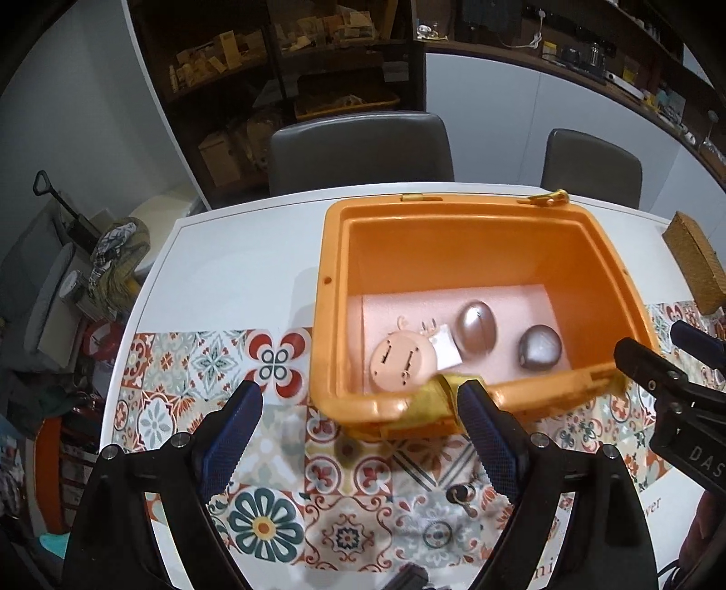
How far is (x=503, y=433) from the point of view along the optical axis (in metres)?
0.076

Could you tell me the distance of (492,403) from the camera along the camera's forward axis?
0.301 ft

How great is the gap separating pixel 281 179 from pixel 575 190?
26.02 inches

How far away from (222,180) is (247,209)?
663mm

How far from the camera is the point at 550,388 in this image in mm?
140

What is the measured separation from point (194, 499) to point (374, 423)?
4.48 inches

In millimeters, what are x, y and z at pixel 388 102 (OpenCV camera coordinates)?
(96, -705, 763)

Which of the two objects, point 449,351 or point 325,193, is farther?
point 325,193

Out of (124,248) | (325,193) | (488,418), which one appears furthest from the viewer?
(124,248)

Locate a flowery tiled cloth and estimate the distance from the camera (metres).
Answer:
(191, 363), 0.337 metres

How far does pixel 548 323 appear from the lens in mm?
302

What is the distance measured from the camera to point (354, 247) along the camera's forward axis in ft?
0.875

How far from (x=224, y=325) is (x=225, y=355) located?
0.049 metres

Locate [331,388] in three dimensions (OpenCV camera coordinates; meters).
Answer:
(-0.017, 0.047, 0.159)

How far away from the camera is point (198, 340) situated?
1.167 ft

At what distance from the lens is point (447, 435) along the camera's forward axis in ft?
0.864

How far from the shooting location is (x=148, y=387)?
12.63 inches

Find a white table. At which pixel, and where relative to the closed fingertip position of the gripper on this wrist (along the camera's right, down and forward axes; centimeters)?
(236, 272), offset (-19.8, -9.2, 28.5)

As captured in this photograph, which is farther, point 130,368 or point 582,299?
point 130,368
